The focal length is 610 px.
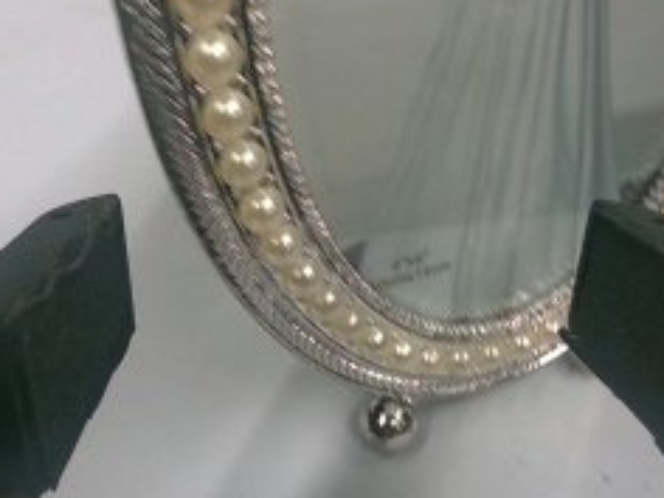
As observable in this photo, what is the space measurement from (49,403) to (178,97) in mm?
40

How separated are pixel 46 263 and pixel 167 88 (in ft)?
0.087

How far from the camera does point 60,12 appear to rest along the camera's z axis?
22.8cm

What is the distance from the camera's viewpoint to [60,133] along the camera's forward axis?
0.189 metres

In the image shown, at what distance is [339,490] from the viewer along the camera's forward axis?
131 mm

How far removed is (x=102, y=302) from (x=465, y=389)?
0.078 metres

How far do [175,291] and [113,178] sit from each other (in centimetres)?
4.5

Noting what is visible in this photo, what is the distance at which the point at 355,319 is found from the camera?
10.3cm

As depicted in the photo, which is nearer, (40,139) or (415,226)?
(415,226)

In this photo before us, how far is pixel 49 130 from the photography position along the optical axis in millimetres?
189

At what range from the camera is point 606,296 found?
87 mm

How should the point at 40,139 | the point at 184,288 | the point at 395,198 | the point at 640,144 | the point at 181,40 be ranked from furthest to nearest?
1. the point at 40,139
2. the point at 184,288
3. the point at 640,144
4. the point at 395,198
5. the point at 181,40

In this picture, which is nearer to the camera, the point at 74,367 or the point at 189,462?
the point at 74,367

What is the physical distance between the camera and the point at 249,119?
8.1 cm

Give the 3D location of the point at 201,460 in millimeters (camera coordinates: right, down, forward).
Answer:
(-29, 46, 132)

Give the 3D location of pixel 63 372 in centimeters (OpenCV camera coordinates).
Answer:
(-3.3, 1.5, 7.4)

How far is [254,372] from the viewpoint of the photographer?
14.6 centimetres

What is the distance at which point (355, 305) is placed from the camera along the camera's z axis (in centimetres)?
10.2

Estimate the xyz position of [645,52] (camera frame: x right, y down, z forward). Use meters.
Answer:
(0.061, -0.038, 0.120)

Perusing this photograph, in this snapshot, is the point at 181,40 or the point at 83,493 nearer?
the point at 181,40

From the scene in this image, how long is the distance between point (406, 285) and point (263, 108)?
0.043m

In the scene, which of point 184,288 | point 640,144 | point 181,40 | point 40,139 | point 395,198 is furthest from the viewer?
point 40,139
